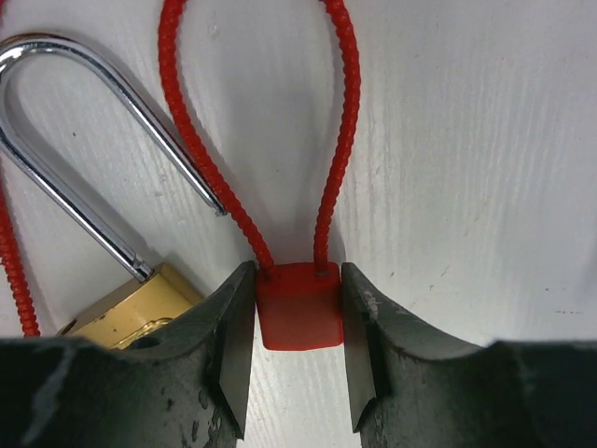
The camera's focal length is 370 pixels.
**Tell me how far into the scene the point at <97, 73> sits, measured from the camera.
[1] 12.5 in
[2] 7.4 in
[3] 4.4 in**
3

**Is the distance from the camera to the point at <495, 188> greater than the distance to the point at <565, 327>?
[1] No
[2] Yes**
1

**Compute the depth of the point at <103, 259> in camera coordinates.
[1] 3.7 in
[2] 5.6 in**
2

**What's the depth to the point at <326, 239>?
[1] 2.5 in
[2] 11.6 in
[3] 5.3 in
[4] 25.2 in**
3

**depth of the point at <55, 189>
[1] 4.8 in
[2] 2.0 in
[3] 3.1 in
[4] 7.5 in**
1

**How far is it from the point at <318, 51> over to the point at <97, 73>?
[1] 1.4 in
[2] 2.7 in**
2

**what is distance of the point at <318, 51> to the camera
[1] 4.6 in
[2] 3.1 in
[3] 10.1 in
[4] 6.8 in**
1

